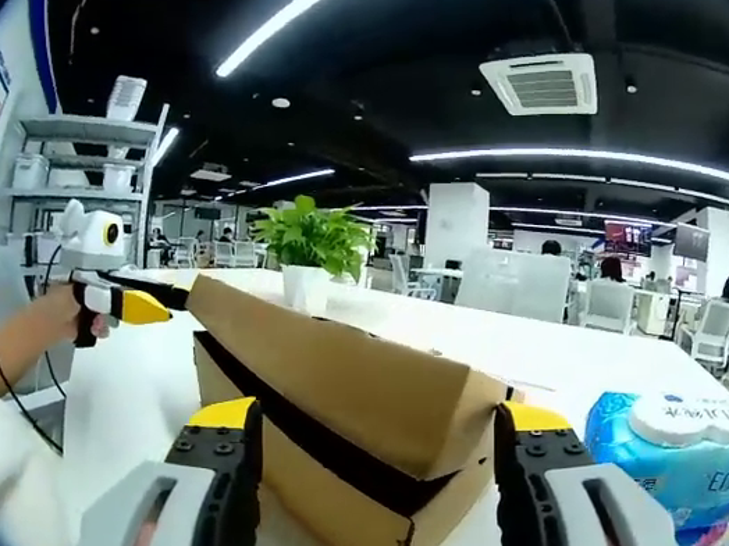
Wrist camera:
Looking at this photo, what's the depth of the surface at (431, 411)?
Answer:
8.5 cm.
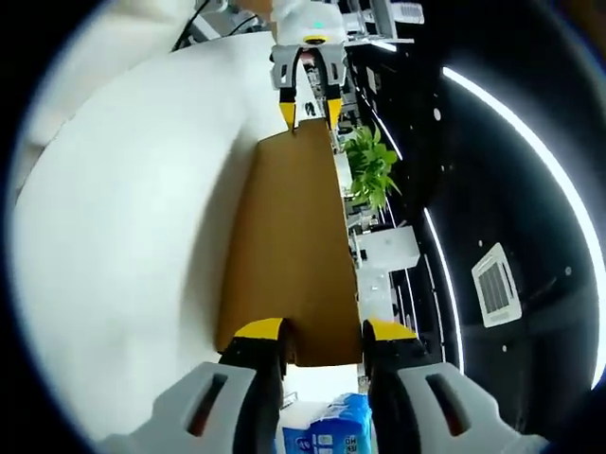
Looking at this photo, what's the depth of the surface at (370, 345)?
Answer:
8.4 cm.
